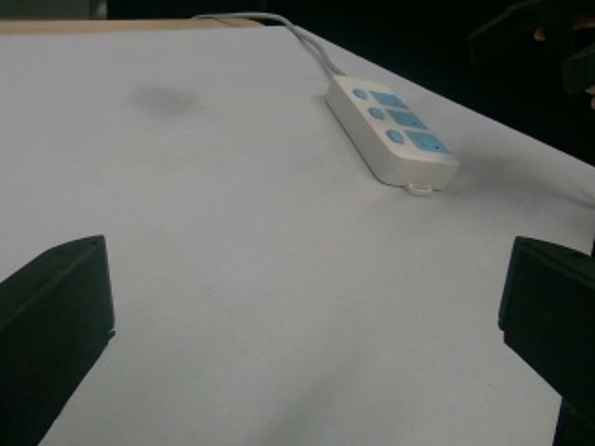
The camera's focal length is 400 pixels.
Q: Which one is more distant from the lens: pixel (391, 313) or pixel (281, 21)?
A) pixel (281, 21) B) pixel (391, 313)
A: A
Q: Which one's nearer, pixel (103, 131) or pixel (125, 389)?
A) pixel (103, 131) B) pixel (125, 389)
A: B
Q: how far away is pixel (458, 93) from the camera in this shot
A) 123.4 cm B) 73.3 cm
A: B
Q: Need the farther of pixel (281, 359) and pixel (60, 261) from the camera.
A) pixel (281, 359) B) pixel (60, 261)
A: A
